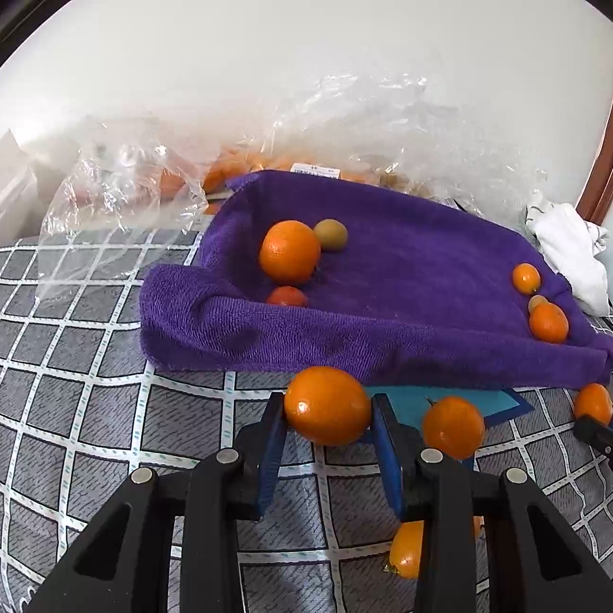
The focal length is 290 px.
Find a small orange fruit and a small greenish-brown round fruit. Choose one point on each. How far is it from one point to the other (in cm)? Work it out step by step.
Small orange fruit: at (451, 424), depth ~ 12.2 cm
Small greenish-brown round fruit: at (331, 233), depth ~ 21.6 cm
Offset across the image ~ 13.0 cm
Depth offset = 21.6 - 12.2 = 9.4 cm
Distance = sqrt(offset across the image**2 + depth offset**2) = sqrt(13.0**2 + 9.4**2) = 16.0 cm
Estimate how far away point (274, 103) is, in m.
0.300
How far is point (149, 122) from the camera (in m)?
0.217
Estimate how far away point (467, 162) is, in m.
0.334
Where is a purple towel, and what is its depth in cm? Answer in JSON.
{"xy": [418, 303], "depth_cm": 20.7}
